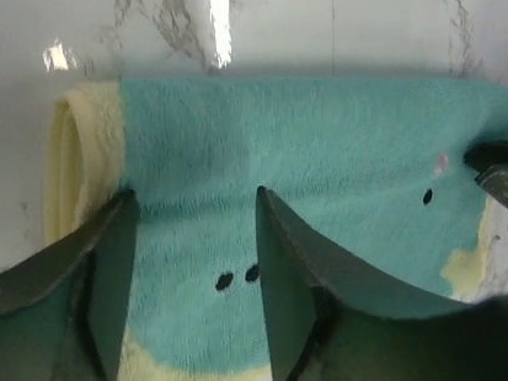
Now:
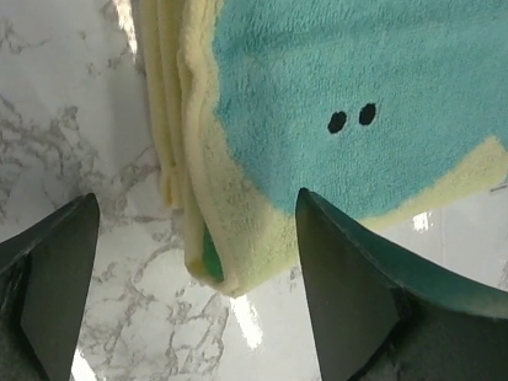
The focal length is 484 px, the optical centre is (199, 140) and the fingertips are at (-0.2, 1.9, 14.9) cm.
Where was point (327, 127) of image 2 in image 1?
[215, 286]
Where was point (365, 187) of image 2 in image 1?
[248, 340]
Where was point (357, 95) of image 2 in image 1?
[244, 258]
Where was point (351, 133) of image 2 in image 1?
[237, 290]
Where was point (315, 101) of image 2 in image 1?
[204, 265]
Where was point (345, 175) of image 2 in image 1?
[229, 328]
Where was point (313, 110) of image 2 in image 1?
[202, 273]
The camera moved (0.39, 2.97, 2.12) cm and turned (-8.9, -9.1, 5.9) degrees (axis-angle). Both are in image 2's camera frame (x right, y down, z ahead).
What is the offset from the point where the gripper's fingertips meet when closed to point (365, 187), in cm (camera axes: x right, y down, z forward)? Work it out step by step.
Same point in image 1: (248, 340)
Lens distortion: small
With the camera's turn undone = (248, 340) rotated by (8.9, 9.1, -5.9) degrees = (340, 252)
Parallax in y = 252 - 187 = 65 px
Pixels from centre = 252 - 140 = 112 px
Depth = (focal length * move down - pixels from centre * move ahead) / parallax = (484 * 2.97 - 112 * 2.12) / 65 = (1437.48 - 237.44) / 65 = 1200.04 / 65 = 18.5 cm
Right of the camera = (x - centre x) * depth / focal length = (365 - 199) * 18.5 / 484 = 6.3 cm
Down from the camera = (y - centre y) * depth / focal length = (187 - 140) * 18.5 / 484 = 1.8 cm
From the fingertips = (right, down, depth) - fingertips = (6.3, 1.8, 18.5) - (-0.2, 1.9, 14.9) = (6.5, -0.1, 3.6) cm
Between the fingers? no
